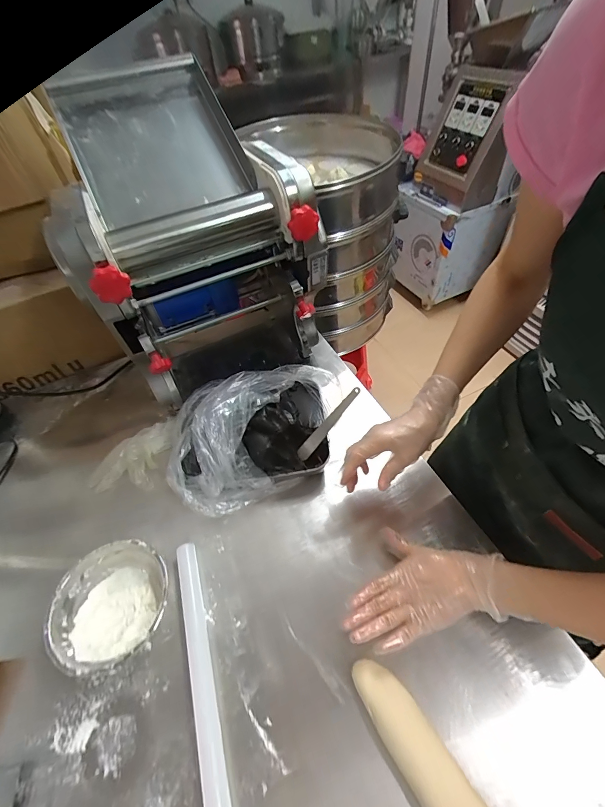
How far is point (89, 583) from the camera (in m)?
0.437
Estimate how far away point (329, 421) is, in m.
0.571
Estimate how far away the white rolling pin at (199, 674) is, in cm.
41.8
